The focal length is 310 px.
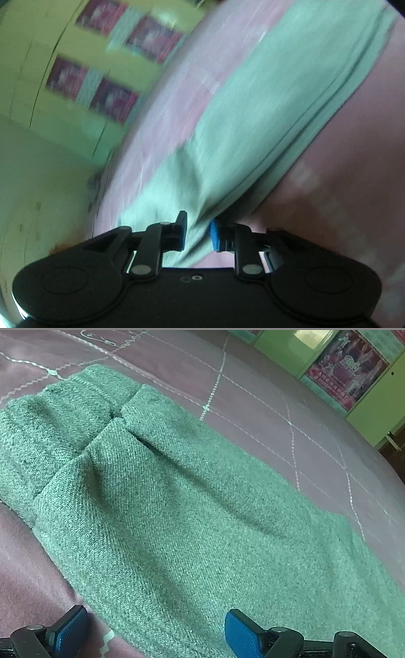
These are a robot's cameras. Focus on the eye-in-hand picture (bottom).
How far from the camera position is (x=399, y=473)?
242.3 cm

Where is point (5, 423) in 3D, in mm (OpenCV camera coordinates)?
(-90, -37, 122)

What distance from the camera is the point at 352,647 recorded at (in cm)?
8.3

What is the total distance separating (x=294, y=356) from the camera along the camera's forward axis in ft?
5.421

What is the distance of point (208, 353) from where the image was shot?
22.65 inches

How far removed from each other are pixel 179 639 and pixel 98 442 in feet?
0.359

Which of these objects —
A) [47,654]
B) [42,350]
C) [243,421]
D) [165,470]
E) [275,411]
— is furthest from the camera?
[275,411]

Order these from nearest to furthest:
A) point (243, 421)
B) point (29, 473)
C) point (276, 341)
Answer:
1. point (29, 473)
2. point (243, 421)
3. point (276, 341)

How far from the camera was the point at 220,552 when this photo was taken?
0.188 meters

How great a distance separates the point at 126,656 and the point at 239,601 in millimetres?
76

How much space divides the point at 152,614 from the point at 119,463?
84 mm

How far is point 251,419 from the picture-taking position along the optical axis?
447 mm

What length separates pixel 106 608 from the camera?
12.4 centimetres

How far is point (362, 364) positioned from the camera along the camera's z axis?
160.9 centimetres

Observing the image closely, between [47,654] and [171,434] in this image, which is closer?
[47,654]

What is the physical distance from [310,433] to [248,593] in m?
0.471

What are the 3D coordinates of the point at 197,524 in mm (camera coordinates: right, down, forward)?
(-3, 19, 190)

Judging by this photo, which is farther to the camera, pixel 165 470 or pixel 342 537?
pixel 342 537

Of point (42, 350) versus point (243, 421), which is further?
point (243, 421)

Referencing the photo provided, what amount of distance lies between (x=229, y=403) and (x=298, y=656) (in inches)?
15.83

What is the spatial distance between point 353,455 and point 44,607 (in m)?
0.754

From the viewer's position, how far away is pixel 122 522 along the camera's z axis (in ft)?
0.490

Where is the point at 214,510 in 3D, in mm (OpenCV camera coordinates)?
(8, 11, 207)
